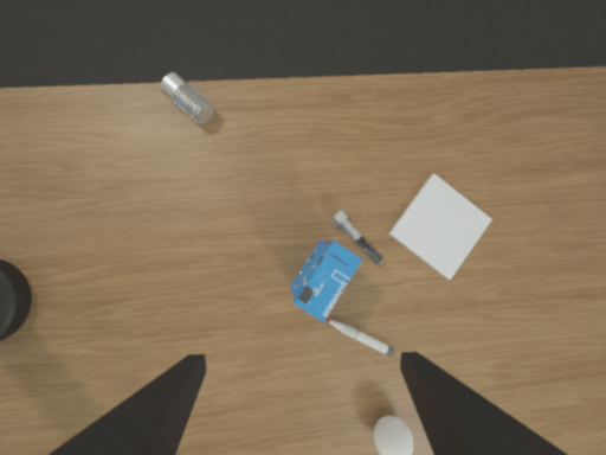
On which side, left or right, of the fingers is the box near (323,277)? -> Right.
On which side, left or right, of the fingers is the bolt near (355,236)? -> Right.
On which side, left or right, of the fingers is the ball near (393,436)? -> Right.
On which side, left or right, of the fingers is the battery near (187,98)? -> Left.
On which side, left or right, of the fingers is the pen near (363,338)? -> Right.
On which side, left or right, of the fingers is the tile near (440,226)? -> Right.
